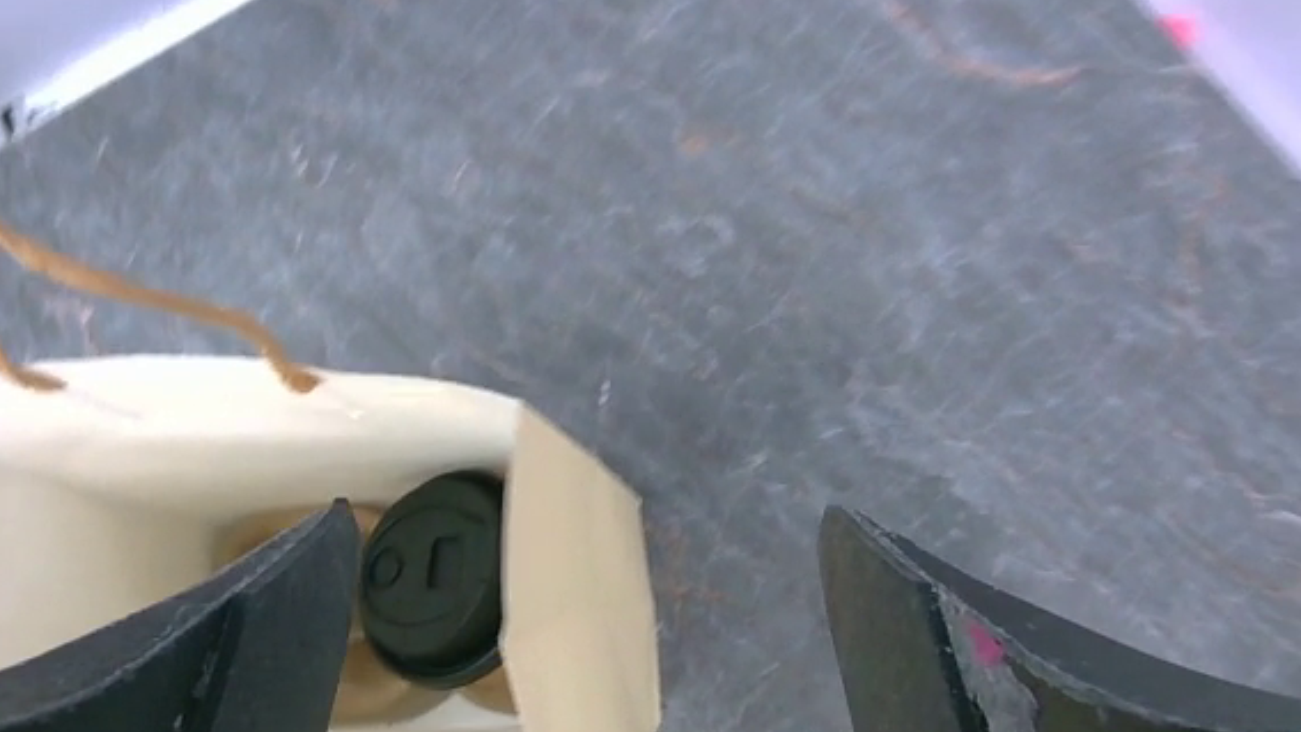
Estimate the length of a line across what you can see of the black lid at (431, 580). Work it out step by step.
Physical span: about 8.2 cm
Edges: (429, 684), (433, 478)
Apparent span = sqrt((433 - 429)^2 + (684 - 478)^2) = 206 px
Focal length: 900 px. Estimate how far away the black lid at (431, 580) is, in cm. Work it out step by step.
Distance from the camera = focal length * physical span / apparent span = 900 * 8.2 / 206 = 35.8 cm
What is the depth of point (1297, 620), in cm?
42.4
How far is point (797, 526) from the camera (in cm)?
46.7
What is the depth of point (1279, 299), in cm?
46.3
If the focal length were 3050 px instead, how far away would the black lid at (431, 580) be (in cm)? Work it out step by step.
Distance from the camera = focal length * physical span / apparent span = 3050 * 8.2 / 206 = 121.4 cm
